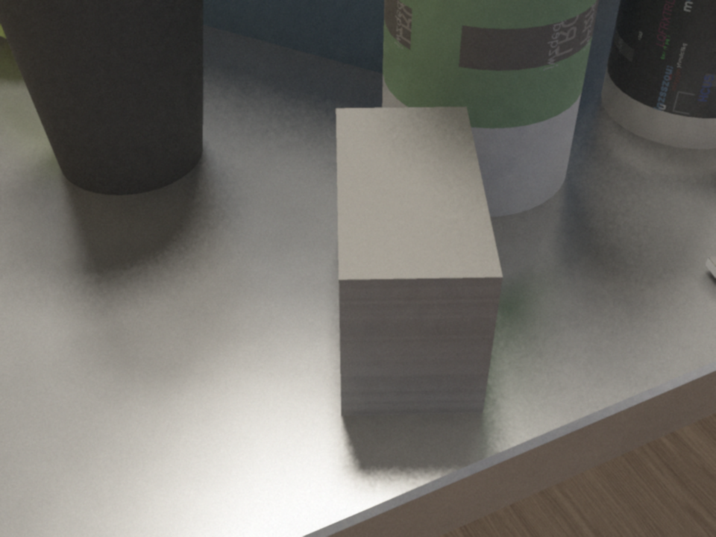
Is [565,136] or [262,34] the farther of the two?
[262,34]

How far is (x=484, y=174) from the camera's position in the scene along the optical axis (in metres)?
0.337

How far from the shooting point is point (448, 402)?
27.6 cm

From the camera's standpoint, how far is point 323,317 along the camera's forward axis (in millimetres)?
310

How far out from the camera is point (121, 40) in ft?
1.018

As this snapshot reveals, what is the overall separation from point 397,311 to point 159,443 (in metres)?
0.083

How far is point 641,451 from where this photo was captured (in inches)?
56.02

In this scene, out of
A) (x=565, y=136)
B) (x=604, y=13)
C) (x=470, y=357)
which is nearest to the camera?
(x=470, y=357)

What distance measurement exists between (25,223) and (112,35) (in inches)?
3.33

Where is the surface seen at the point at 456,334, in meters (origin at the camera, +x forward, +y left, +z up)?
(0.256, -0.027, -0.018)

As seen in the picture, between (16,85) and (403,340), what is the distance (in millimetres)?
259

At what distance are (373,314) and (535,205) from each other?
5.07 inches

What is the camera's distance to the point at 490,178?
1.111 feet

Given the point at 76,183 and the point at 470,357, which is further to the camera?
the point at 76,183

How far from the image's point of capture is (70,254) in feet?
1.095

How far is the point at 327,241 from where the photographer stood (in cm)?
34.0

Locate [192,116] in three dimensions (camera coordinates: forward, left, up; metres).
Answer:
(0.356, 0.064, 0.059)

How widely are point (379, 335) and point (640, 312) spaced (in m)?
0.107

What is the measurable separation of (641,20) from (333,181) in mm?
139

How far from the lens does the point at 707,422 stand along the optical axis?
1.466m

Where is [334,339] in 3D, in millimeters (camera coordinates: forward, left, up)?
(302, 8, -23)

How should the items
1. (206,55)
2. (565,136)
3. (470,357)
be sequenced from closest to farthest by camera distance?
(470,357), (565,136), (206,55)
